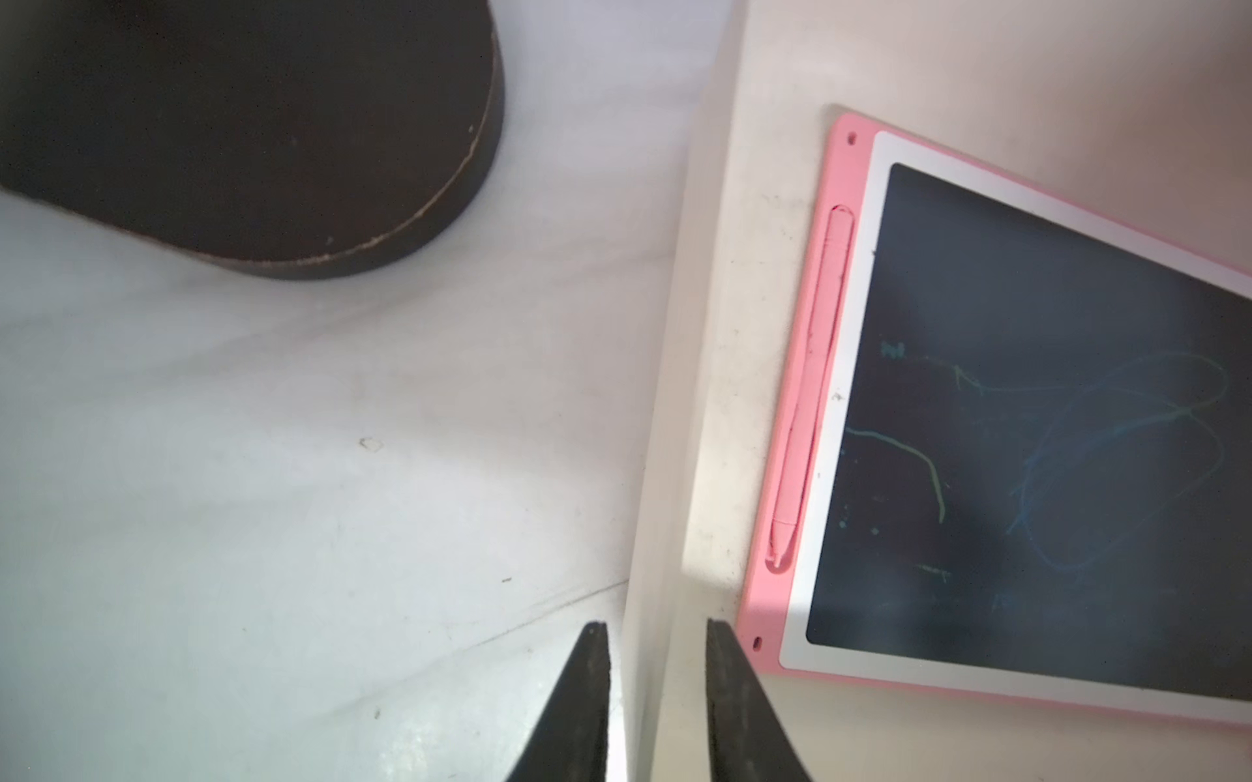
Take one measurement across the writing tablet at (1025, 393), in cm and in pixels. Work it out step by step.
True size ≈ 17.3 cm
Edge pixels: (992, 694), (1047, 195)
Size in pixels = √((1047 − 992)² + (694 − 195)²) = 502 px
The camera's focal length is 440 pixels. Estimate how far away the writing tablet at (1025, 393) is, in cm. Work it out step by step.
Distance from the camera = focal length × true size / size in pixels = 440 × 17.3 / 502 = 15.2 cm
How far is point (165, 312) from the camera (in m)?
0.125
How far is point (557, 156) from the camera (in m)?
0.146
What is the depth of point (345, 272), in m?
0.128
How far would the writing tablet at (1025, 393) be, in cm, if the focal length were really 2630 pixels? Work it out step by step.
Distance from the camera = focal length × true size / size in pixels = 2630 × 17.3 / 502 = 90.6 cm
